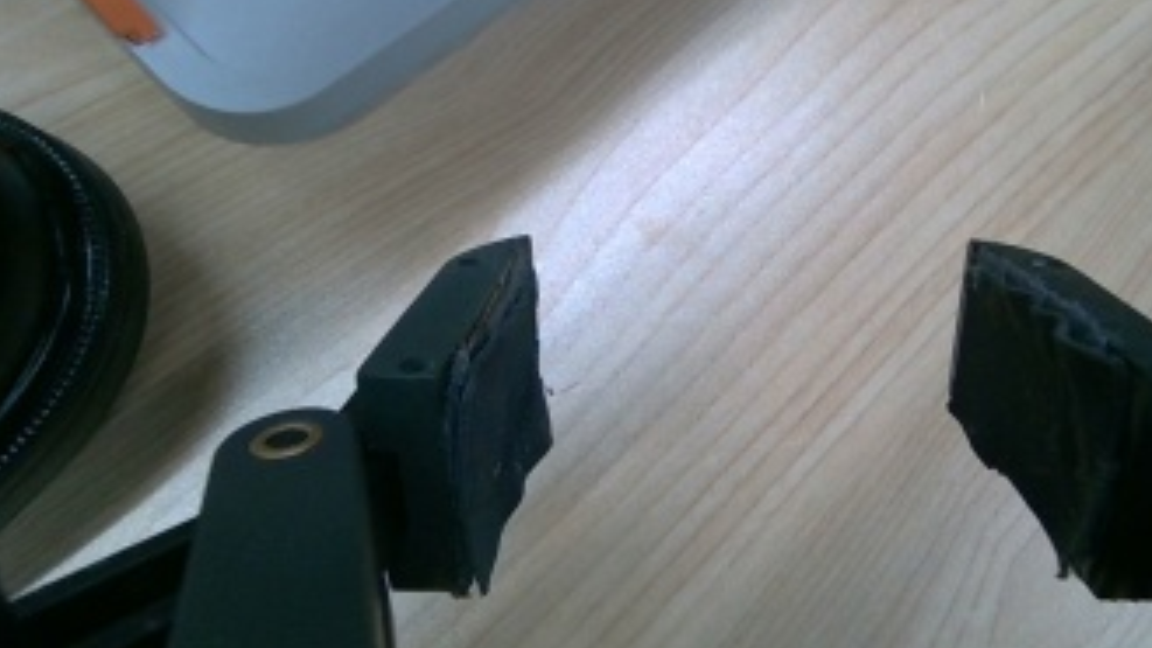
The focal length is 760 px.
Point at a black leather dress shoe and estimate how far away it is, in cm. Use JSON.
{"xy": [36, 236], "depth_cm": 10.7}
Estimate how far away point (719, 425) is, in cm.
15.0
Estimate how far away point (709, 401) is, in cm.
15.1
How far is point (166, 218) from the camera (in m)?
0.147
